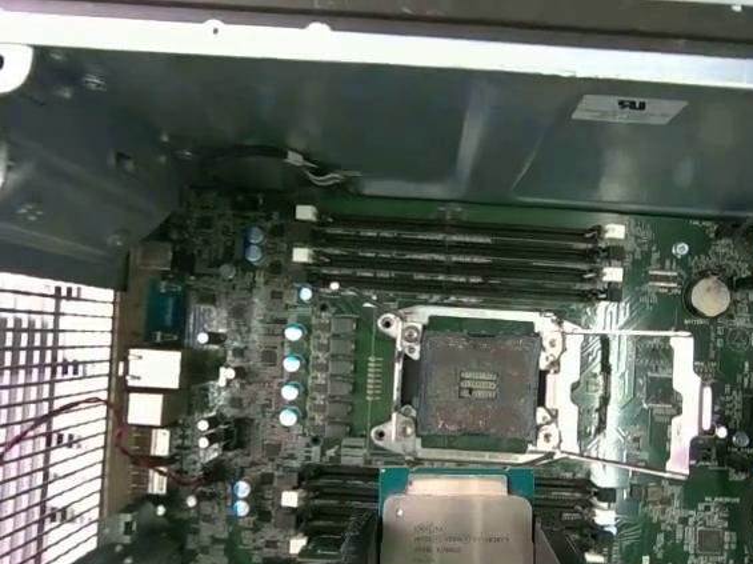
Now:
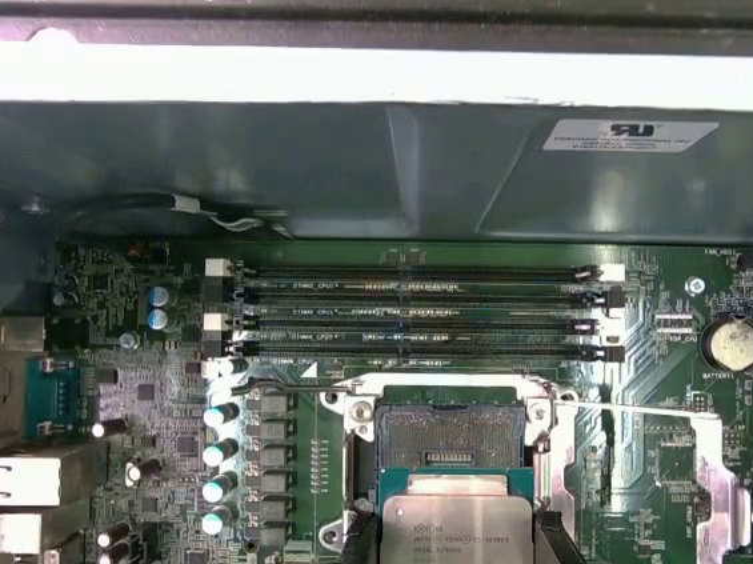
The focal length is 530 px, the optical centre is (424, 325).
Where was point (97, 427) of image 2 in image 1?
[202, 335]
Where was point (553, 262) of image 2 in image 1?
[568, 224]
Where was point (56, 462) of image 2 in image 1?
[178, 354]
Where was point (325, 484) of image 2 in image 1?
[378, 393]
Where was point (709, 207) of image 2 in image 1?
[689, 176]
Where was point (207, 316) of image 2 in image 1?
[296, 250]
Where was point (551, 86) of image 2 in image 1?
[585, 66]
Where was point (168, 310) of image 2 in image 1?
[261, 246]
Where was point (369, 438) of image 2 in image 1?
[416, 356]
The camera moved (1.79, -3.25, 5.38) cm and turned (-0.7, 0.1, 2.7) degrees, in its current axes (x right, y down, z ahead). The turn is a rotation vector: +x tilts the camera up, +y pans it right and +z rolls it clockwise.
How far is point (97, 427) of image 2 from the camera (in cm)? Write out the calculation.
Same point in image 1: (202, 335)
Lens distortion: small
With the camera's turn undone = (202, 335) rotated by (0.7, -0.1, -2.7) degrees = (202, 339)
Shift in x = 202 - 97 = 105 px
Pixels from centre = 202 - 424 = -222 px
Depth = (focal length * move right - pixels from centre * move ahead) / shift = (530 * 1.79 - (-222) * 5.38) / 105 = (948.7 - (-1194.36)) / 105 = 2143.06 / 105 = 20.4 cm
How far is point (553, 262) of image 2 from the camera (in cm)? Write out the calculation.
Same point in image 1: (568, 224)
Lens distortion: small
With the camera's turn undone = (568, 224) rotated by (0.7, -0.1, -2.7) degrees = (562, 211)
Shift in y = 211 - 262 = -51 px
Pixels from centre = 211 - 325 = -114 px
Depth = (focal length * move down - pixels from centre * move ahead) / shift = (530 * (-3.25) - (-114) * 5.38) / (-51) = (-1722.5 - (-613.32)) / (-51) = -1109.18 / (-51) = 21.7 cm
